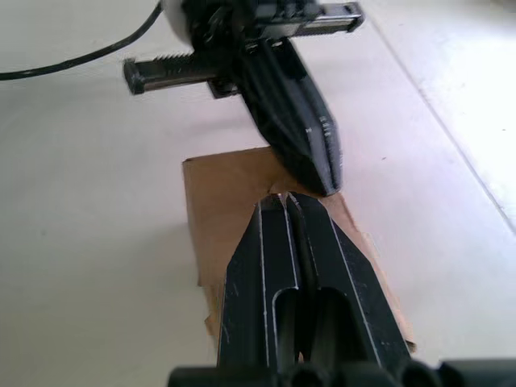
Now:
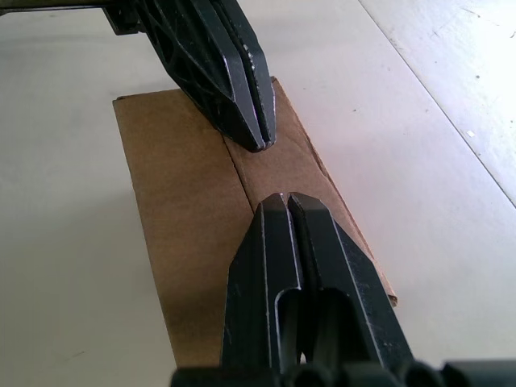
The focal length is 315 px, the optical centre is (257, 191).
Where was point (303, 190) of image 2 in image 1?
hidden
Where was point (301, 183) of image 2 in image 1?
hidden
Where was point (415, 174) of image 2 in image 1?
[436, 223]
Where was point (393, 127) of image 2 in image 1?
[418, 177]
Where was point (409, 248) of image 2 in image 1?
[426, 295]
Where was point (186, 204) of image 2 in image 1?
hidden
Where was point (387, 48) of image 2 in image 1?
[416, 99]
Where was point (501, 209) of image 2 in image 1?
out of view
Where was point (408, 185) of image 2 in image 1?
[429, 234]
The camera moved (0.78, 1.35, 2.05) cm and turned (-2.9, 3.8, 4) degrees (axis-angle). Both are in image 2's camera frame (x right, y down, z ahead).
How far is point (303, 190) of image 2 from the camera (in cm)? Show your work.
Same point in image 1: hidden, so can't triangulate
Depth ~ 11.0 cm
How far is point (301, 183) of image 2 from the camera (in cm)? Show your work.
Same point in image 1: hidden, so can't triangulate
Depth ~ 11.1 cm
